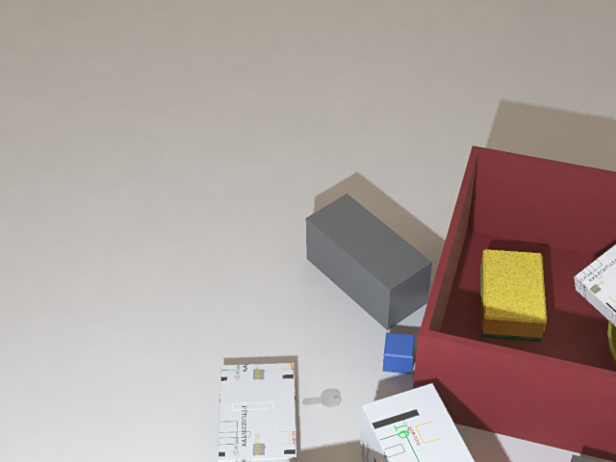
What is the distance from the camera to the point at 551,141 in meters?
1.243

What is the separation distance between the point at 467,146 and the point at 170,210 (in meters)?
0.367

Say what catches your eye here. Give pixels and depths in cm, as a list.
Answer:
- key (325, 398): 98.0 cm
- box (257, 413): 94.2 cm

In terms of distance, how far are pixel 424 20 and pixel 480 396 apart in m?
0.672

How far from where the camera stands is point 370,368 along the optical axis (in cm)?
100.9

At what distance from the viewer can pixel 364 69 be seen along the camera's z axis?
1348 mm

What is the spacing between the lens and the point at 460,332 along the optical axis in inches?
40.73

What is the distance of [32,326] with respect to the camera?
1.051 m

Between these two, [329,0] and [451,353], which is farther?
[329,0]

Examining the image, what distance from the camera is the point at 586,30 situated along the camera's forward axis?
140.3 centimetres

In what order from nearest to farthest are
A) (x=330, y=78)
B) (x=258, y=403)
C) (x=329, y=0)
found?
1. (x=258, y=403)
2. (x=330, y=78)
3. (x=329, y=0)

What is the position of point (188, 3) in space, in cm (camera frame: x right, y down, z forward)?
(-17.3, -32.8, 146.2)

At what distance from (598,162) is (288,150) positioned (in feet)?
1.221

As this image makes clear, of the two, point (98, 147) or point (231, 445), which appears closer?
point (231, 445)

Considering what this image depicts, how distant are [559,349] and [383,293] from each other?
0.186m

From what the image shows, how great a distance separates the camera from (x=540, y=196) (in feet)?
3.510

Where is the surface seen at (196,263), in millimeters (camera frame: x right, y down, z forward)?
(-122, 35, 1110)

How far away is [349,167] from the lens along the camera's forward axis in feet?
3.982
